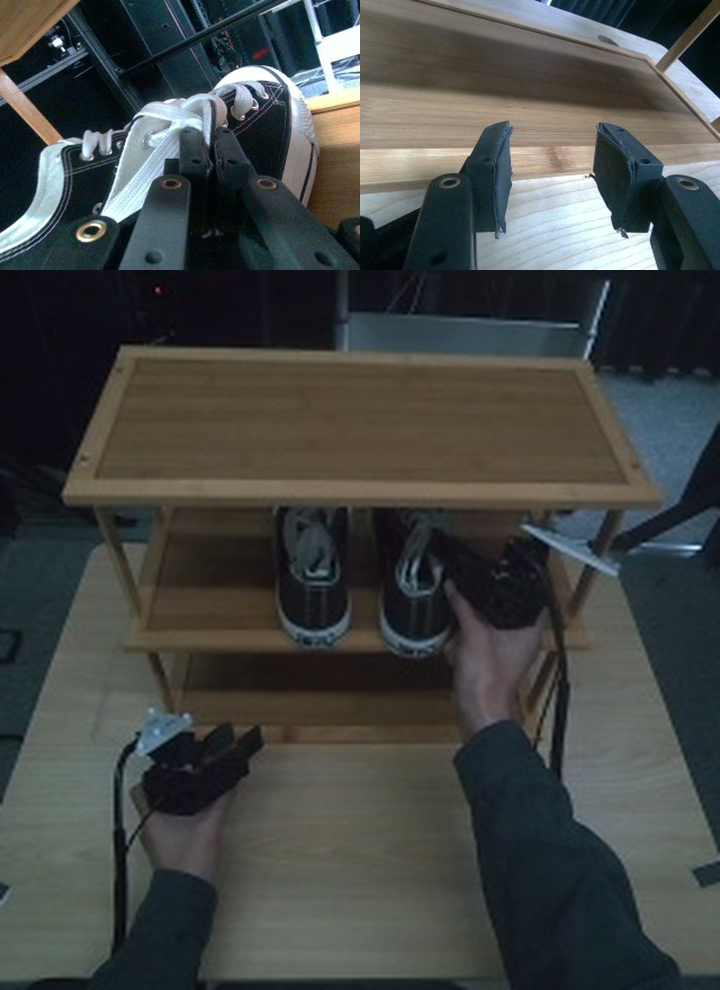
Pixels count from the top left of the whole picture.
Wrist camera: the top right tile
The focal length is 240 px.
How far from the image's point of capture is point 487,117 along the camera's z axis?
0.588ft

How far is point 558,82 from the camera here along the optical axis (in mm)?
259

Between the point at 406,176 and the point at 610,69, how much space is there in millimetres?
300

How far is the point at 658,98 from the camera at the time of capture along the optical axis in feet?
1.143

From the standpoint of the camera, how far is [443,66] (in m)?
0.195

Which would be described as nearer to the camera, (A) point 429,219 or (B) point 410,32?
(A) point 429,219

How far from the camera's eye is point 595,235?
0.156m

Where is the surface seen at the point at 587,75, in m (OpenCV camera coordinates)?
(0.058, -0.074, 0.301)

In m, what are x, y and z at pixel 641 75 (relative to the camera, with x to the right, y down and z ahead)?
(0.156, -0.093, 0.380)

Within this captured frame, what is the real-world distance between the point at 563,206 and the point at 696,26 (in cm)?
36.6

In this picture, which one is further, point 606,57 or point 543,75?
point 606,57

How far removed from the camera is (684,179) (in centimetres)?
7.2

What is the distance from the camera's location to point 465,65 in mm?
208

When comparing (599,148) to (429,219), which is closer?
(429,219)

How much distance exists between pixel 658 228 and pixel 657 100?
1.003ft

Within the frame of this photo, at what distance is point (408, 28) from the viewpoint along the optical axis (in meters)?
0.208

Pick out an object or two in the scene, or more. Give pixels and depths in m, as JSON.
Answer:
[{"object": "bare bottom shelf", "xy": [463, 113], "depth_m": 0.172}]

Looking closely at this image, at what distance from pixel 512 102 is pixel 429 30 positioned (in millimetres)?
106
